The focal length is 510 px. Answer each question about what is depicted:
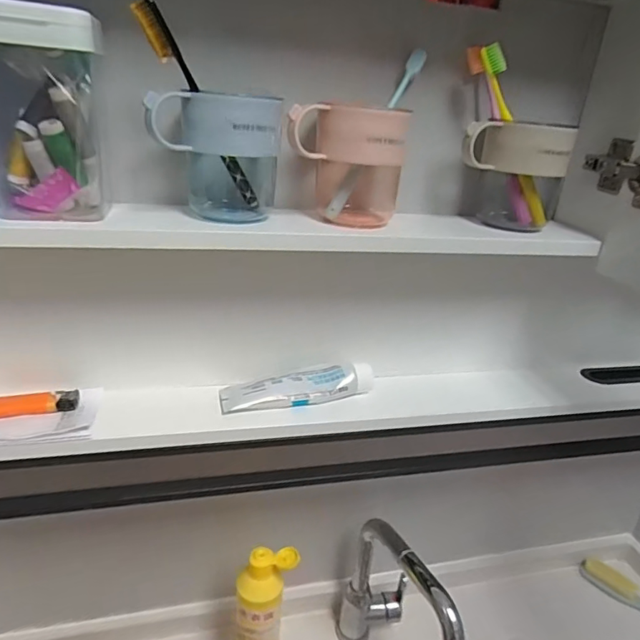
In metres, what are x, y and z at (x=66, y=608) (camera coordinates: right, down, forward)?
(-0.419, 0.477, 0.836)

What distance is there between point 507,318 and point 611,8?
0.347 m

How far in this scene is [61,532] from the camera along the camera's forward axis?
0.848 metres

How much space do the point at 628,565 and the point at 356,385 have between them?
615 mm

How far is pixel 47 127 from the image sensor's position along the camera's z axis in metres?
0.376

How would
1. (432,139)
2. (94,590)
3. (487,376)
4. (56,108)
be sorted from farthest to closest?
(94,590) > (487,376) > (432,139) > (56,108)

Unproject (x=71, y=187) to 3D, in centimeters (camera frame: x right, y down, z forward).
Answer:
(-19.2, -10.2, 39.1)

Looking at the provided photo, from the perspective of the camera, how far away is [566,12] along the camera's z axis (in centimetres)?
51.0

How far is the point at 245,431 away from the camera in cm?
50.7

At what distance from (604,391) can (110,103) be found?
0.629m

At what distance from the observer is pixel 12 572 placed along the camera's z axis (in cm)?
80.9

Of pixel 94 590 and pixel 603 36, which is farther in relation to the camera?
pixel 94 590

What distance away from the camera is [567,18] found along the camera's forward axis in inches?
20.22

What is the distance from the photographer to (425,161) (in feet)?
1.720

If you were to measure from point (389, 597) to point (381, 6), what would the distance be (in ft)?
2.394

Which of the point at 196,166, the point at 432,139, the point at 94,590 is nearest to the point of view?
the point at 196,166

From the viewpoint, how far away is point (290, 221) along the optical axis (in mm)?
474

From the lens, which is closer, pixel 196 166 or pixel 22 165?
pixel 22 165

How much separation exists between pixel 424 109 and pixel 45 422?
47.3 cm

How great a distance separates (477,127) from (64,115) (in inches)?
13.78

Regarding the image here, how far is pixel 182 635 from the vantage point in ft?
2.198

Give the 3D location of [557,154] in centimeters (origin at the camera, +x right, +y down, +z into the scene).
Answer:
(22.1, -15.4, 47.1)

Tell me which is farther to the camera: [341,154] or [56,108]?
[341,154]
